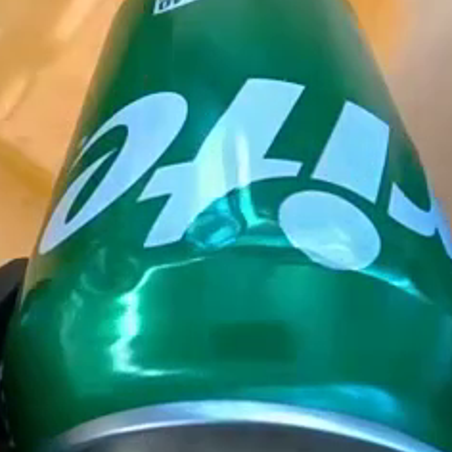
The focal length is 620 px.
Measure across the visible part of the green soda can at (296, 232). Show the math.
Physical span ≈ 5.4 cm
Endpoints: (43, 232), (449, 232)
Apparent span = 449 - 43 = 406 px
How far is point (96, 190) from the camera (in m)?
0.082
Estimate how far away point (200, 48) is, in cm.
9.9
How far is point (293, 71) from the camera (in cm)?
9.2
